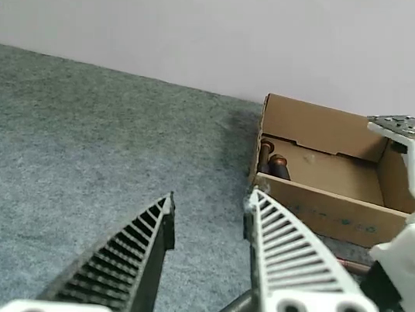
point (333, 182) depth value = 40.1 cm
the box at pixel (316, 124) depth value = 42.8 cm
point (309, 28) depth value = 44.2 cm
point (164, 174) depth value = 36.1 cm
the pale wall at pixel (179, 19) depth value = 45.2 cm
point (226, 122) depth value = 45.8 cm
